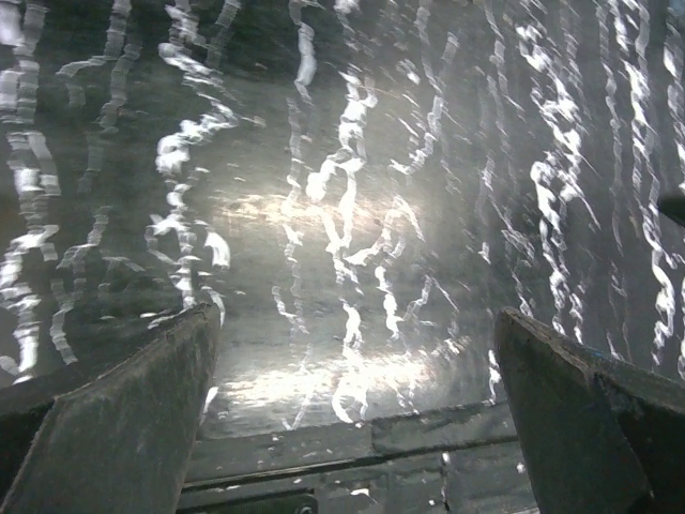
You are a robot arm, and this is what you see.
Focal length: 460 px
Q: Could you estimate how far the point at (223, 419) is from the camera, in cm? Just the number.
A: 33.1
Q: Need to know the nearer one: the point at (185, 194) or the point at (682, 366).
A: point at (185, 194)
Q: please estimate depth for the point at (58, 335)
In cm, please. Just the number.
A: 30.5
Q: Between the point at (609, 87) and the point at (87, 350), which is nearer the lens?
A: point at (87, 350)
Q: How far off is the point at (58, 335) from the point at (682, 366), in cm? Just the number.
A: 57.1
Q: Quick sanity check: the point at (500, 21) more than 30 cm out from the camera? True or false?
A: True
